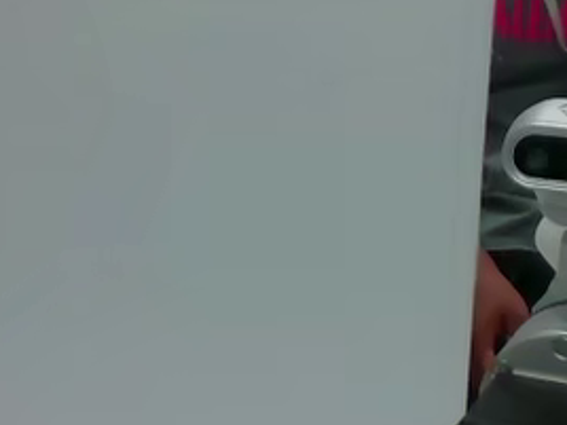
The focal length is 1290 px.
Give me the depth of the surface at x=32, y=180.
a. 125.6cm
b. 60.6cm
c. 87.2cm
c.
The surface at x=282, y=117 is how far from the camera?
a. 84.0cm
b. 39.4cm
a.
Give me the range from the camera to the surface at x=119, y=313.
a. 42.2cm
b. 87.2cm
b.
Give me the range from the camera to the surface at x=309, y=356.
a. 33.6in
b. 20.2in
a.
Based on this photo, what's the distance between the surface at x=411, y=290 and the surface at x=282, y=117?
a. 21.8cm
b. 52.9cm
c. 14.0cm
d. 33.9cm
c.
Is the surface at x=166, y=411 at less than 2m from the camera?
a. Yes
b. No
a.
